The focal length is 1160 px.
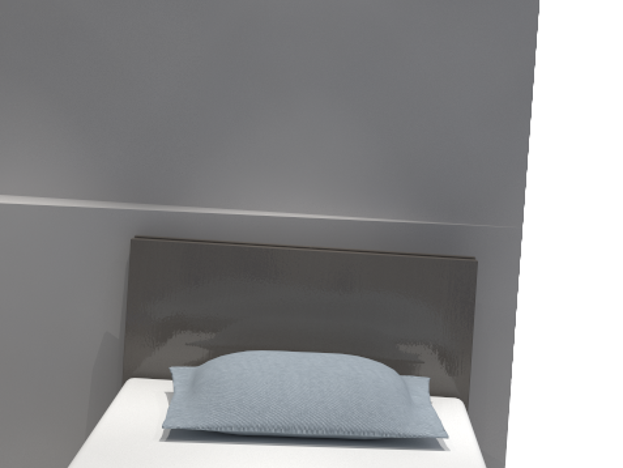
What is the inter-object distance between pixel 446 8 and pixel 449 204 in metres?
0.61

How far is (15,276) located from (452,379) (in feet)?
4.41

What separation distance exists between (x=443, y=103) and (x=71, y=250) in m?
1.22

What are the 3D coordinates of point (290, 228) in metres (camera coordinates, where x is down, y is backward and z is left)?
(-0.02, -3.57, 0.06)

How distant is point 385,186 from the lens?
3628 millimetres

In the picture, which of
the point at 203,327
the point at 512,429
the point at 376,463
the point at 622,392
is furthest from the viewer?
the point at 622,392

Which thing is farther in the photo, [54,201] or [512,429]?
[512,429]

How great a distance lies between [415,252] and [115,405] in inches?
39.0

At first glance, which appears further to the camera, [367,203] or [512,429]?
[512,429]

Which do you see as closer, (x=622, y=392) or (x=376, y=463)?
(x=376, y=463)

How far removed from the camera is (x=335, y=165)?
362 cm

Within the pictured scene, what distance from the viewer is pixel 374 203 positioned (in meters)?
3.64

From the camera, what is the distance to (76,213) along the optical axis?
138 inches

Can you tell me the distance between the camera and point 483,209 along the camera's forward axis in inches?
143

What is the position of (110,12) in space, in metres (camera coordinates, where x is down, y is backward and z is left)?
(-0.69, -3.57, 0.62)

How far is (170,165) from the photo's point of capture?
11.9ft

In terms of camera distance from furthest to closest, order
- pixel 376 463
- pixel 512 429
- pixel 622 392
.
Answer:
pixel 622 392
pixel 512 429
pixel 376 463

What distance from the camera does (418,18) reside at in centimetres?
355

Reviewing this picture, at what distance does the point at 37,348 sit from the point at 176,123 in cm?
80

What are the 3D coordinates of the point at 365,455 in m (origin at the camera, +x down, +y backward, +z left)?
(0.54, -2.89, -0.13)

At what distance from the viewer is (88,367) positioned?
3.58 metres

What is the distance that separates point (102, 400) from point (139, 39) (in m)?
1.11

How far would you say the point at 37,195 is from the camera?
3.66 m
